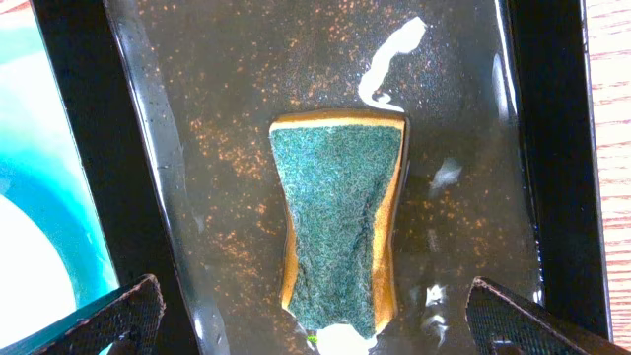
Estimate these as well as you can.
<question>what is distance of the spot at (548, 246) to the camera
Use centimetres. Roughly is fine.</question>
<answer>Close to 13 cm.</answer>
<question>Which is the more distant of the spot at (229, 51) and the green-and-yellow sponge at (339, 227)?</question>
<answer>It would be the spot at (229, 51).</answer>
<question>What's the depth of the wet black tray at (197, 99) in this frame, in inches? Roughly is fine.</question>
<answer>6 in, roughly.</answer>
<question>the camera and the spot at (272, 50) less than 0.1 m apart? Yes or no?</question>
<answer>No</answer>
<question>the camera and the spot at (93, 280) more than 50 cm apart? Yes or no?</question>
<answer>No</answer>
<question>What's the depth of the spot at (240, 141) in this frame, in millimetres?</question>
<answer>It's roughly 158 mm from the lens.</answer>
